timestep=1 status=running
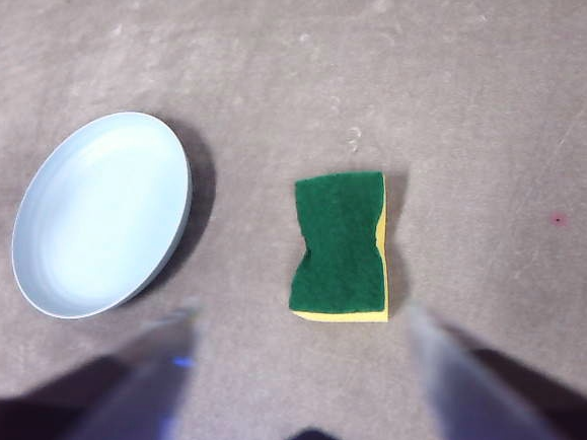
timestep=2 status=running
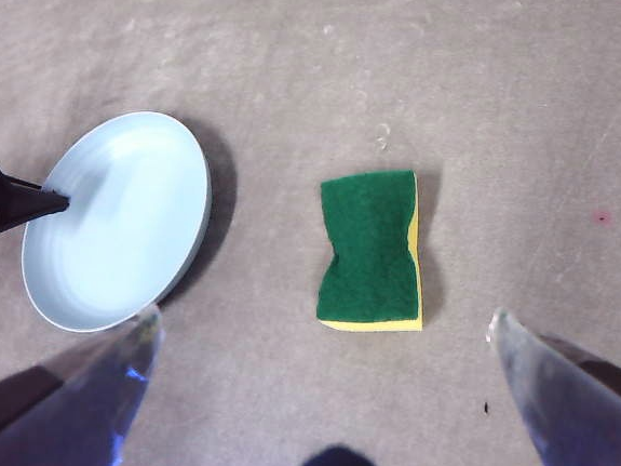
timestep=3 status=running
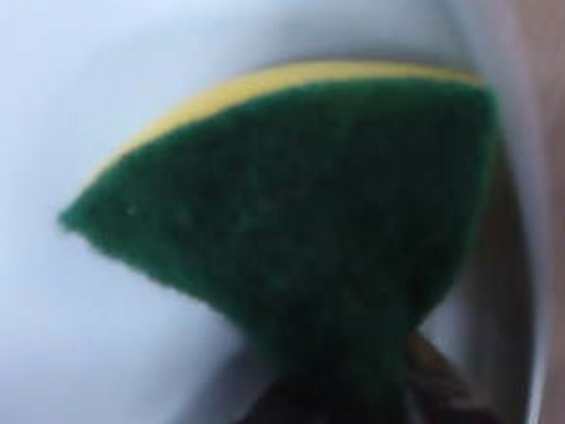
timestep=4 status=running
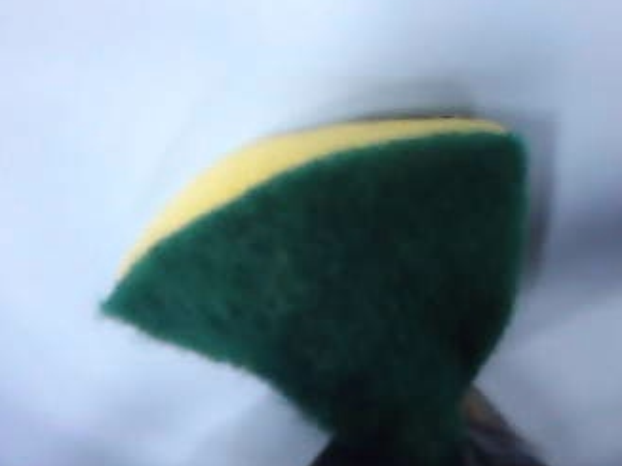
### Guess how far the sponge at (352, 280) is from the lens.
11.2 cm

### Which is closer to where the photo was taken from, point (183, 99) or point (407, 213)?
point (407, 213)

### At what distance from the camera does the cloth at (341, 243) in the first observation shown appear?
30.8 cm

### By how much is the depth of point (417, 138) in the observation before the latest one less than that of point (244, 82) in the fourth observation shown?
2.5 cm

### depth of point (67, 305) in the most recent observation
15.7 cm

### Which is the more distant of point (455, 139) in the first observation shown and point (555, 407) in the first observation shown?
point (455, 139) in the first observation shown

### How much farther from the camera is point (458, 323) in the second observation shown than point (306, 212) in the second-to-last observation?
19.5 cm

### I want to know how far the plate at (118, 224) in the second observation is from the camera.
44.6 cm

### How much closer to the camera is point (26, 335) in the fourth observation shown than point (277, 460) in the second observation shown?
16.3 cm

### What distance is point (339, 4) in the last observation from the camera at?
13.2 cm

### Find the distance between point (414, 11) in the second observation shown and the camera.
39.5 cm

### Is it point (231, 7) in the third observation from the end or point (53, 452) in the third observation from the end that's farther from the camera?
point (231, 7) in the third observation from the end

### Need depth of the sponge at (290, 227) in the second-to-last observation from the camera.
10.8 cm

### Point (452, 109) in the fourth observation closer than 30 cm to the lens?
yes

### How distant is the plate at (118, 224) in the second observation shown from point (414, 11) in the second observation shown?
31.4 cm

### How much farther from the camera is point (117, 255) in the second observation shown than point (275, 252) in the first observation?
6.8 cm

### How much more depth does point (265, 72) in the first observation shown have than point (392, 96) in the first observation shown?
6.4 cm

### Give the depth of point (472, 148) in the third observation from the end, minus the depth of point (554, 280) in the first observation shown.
5.5 cm

